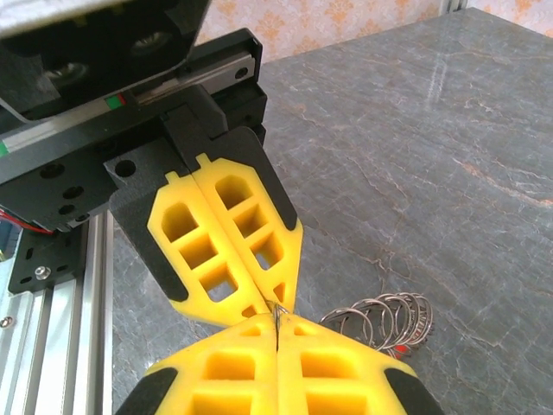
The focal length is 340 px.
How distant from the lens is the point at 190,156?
4.31 inches

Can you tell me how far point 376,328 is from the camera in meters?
0.265

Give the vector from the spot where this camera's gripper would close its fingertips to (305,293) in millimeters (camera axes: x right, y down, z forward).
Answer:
(22, 42, 200)

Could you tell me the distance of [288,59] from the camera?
1.987 feet

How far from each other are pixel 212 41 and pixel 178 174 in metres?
0.056

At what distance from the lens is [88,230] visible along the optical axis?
374 millimetres

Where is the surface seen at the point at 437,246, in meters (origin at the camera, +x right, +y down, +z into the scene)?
(0.145, 0.039, 0.308)

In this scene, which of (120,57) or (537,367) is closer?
(120,57)

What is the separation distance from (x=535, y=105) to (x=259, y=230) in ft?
1.573

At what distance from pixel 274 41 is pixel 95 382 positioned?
0.619 m

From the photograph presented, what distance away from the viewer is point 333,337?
76 mm

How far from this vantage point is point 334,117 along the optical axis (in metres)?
0.465

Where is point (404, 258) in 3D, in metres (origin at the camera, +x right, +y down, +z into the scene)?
(0.113, 0.048, 0.304)

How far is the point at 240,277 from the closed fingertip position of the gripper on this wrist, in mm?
24

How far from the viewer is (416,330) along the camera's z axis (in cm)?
25.8

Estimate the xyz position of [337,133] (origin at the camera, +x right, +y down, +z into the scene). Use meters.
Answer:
(0.075, -0.093, 0.440)

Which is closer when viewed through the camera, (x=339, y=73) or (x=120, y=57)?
(x=120, y=57)

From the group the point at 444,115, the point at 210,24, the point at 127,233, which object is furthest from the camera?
the point at 210,24

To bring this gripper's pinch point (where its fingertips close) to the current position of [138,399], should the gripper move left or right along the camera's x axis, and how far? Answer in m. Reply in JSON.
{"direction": "left", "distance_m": 0.024}

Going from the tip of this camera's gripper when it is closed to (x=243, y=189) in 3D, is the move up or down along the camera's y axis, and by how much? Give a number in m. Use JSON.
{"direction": "up", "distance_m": 0.040}

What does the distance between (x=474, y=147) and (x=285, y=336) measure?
400mm

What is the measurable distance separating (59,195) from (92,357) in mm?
232

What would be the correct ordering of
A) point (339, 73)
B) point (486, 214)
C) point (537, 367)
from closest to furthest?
point (537, 367)
point (486, 214)
point (339, 73)

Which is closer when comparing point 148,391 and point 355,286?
point 148,391

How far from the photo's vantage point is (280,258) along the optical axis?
12.0 centimetres

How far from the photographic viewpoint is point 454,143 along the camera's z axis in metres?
0.400

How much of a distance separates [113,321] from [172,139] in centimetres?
25.4
